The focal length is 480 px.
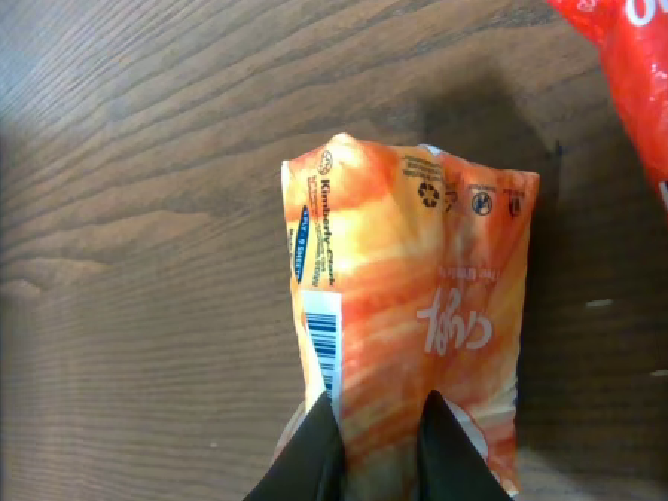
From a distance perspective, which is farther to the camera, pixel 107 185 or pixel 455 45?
pixel 107 185

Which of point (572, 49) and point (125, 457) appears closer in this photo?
point (572, 49)

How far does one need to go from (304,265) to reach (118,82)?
20.5cm

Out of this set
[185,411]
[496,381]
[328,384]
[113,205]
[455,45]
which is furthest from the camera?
[113,205]

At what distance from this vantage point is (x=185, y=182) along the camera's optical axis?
20.2cm

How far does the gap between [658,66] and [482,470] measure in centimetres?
6.2

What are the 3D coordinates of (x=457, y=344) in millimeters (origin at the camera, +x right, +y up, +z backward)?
(24, -18, -93)

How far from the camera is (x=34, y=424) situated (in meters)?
0.288

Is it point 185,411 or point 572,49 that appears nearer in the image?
point 572,49

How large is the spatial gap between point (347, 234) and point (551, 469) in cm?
7.5

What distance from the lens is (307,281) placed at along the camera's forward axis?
0.271ft

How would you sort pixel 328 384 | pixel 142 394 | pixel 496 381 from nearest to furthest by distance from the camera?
pixel 328 384 < pixel 496 381 < pixel 142 394

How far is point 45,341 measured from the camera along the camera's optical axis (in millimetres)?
284

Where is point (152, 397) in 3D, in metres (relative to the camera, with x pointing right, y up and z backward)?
(-0.077, -0.063, -0.212)

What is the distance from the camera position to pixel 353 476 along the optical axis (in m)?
0.077

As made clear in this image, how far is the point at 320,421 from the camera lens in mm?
77

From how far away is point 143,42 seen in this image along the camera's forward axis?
0.228 meters

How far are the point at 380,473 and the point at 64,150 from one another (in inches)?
10.60

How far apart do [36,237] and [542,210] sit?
0.292m

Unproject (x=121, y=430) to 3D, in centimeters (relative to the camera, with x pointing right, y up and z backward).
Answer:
(-9.6, -8.2, -22.7)

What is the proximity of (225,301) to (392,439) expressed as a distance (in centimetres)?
11.6

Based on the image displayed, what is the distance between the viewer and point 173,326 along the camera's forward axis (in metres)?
0.203

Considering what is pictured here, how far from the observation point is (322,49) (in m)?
0.156
